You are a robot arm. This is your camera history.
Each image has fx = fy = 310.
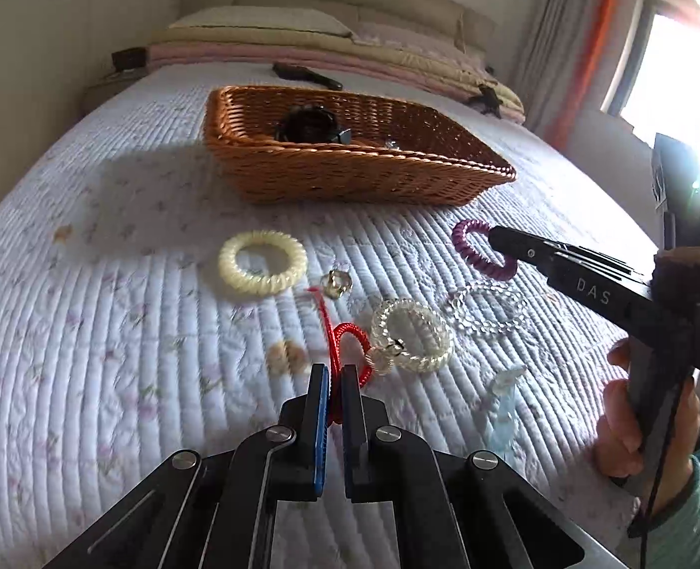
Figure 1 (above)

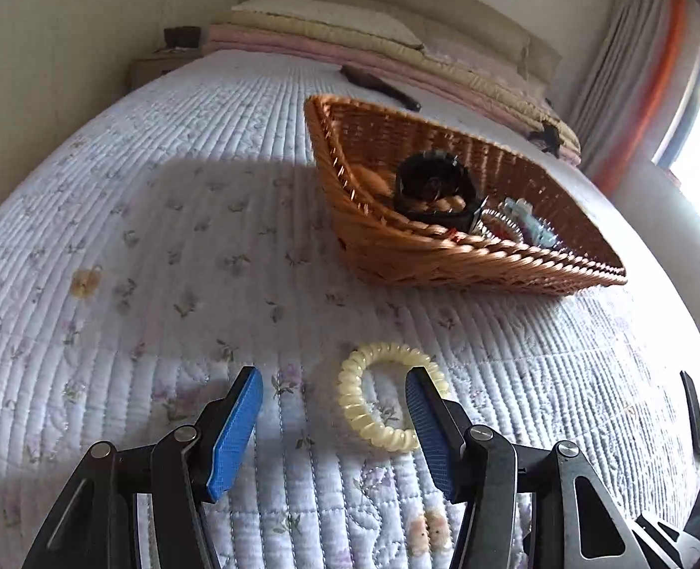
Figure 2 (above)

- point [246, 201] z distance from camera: 8 inches
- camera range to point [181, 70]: 18 inches
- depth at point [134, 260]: 6 inches
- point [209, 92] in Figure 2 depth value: 14 inches
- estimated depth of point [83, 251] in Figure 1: 6 inches
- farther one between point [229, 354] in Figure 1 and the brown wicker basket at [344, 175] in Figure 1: The brown wicker basket at [344, 175] in Figure 1
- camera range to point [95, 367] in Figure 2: 4 inches
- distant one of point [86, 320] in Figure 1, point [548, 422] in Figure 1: Point [548, 422] in Figure 1
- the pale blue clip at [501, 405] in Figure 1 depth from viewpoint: 6 inches
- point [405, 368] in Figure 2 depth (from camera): 6 inches
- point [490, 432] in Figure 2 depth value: 3 inches
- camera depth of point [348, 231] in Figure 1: 9 inches
